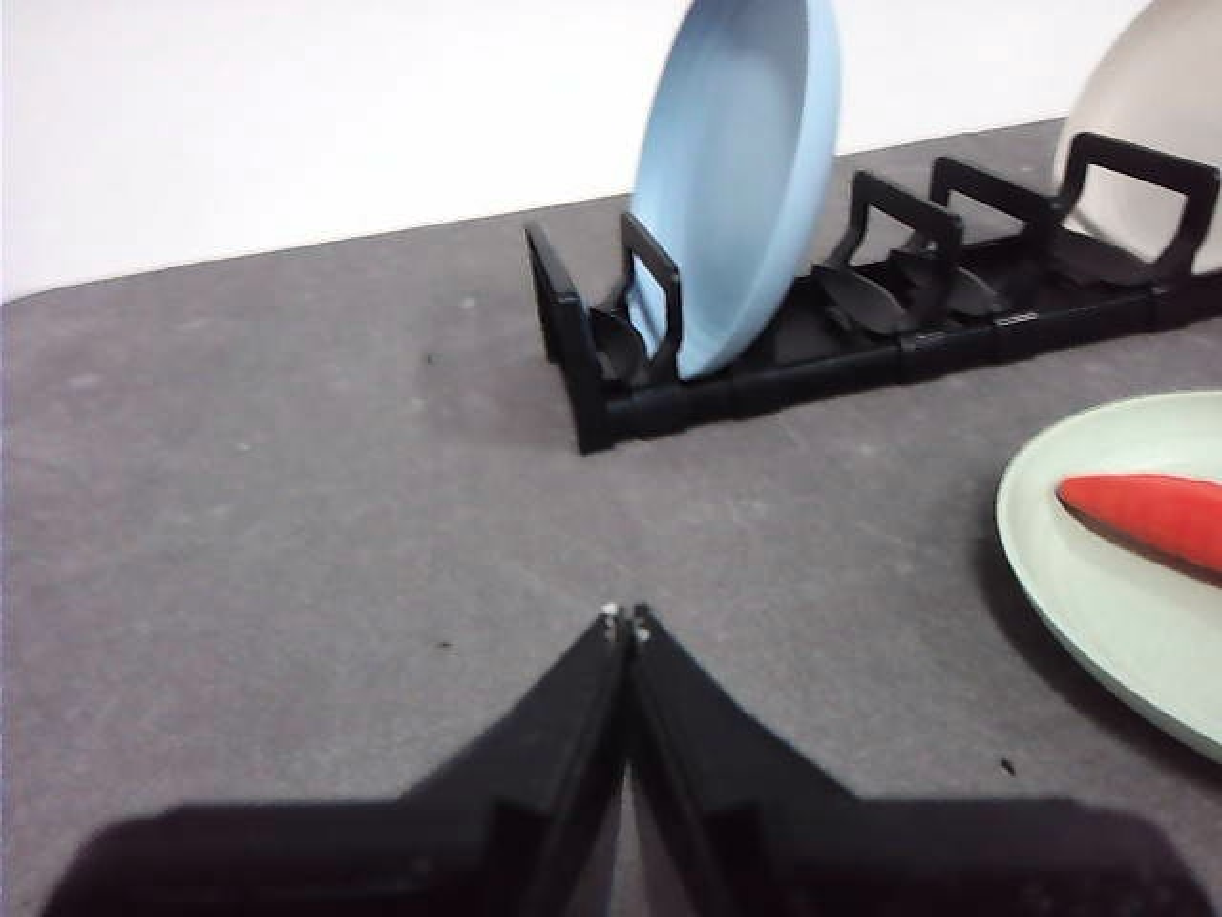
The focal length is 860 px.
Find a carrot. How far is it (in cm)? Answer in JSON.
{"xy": [1169, 514], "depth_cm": 29.1}
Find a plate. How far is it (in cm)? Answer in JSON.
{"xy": [1135, 619], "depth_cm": 28.1}
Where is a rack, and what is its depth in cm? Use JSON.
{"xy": [944, 306], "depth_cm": 42.3}
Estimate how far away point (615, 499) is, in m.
0.371
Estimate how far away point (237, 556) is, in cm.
36.2
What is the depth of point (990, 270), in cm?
51.8
